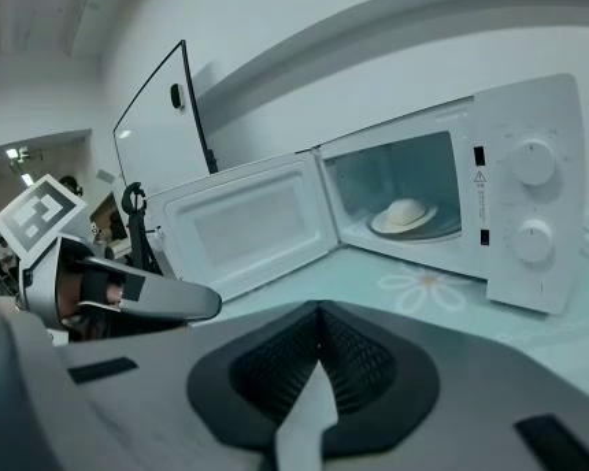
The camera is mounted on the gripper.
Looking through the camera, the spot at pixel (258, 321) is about 9.6 centimeters away.
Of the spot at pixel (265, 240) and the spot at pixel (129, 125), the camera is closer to the spot at pixel (265, 240).
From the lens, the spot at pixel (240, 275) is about 43.6 centimeters away.
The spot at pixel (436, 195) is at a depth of 47.4 centimeters.
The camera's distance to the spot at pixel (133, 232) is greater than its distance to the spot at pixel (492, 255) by 87.2 centimeters.
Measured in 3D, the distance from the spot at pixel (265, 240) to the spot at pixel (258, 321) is 35.4 centimeters.
